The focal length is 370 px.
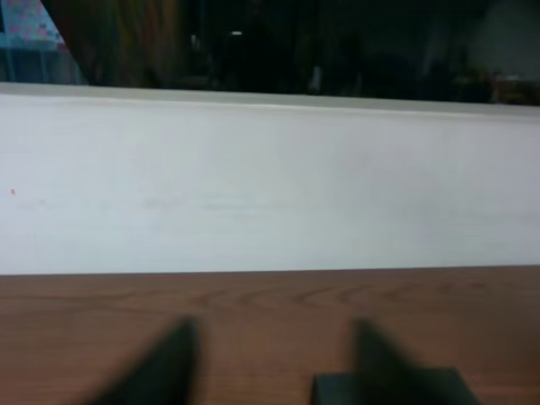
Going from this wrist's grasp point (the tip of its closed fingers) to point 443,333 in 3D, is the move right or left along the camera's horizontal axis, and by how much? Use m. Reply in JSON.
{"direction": "right", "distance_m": 0.329}

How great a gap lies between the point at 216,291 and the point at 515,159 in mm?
746

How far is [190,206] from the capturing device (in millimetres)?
791

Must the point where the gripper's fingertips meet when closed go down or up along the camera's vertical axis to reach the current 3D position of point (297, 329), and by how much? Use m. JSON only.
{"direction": "down", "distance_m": 0.200}

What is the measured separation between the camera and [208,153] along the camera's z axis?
2.488ft

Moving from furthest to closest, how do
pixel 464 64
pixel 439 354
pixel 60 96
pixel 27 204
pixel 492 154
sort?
pixel 464 64, pixel 492 154, pixel 27 204, pixel 60 96, pixel 439 354

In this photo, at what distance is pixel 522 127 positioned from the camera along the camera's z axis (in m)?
0.818

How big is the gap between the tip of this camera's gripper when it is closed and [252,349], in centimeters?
57.2

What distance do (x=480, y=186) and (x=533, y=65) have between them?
0.424 meters

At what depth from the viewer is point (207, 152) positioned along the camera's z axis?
0.758 m

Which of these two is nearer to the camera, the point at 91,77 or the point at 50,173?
the point at 50,173

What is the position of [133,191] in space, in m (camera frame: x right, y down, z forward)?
(-0.287, -0.023, 0.767)

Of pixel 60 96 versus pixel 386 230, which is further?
pixel 386 230

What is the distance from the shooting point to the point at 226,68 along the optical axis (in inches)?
35.02

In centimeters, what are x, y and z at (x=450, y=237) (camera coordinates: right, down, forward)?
(44.3, 8.7, 89.1)

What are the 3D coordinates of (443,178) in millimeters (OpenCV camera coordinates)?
(400, -56, 836)

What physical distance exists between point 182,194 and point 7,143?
0.346m

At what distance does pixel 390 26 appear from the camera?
3.016ft

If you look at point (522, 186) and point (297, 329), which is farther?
point (522, 186)

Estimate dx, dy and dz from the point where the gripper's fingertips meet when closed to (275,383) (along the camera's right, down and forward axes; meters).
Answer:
(0.008, 0.247, 0.470)

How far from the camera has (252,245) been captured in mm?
837

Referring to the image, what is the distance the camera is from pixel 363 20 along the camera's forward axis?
90.8cm

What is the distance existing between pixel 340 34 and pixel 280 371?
2.553 ft

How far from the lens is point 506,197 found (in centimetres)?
87.3

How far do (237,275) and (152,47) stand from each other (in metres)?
0.565

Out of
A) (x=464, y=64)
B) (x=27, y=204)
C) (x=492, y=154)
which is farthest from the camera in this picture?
(x=464, y=64)

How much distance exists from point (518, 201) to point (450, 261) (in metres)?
0.216
